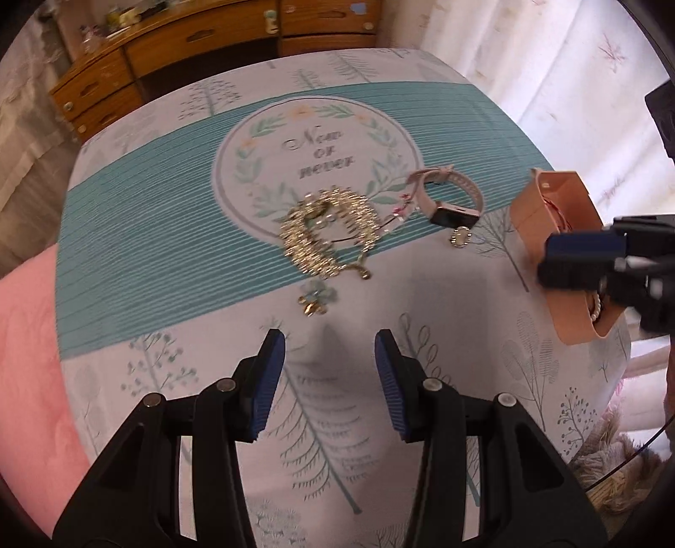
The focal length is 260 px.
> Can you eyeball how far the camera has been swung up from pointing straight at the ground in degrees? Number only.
19
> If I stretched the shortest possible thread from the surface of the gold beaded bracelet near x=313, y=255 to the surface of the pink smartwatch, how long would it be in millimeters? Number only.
39
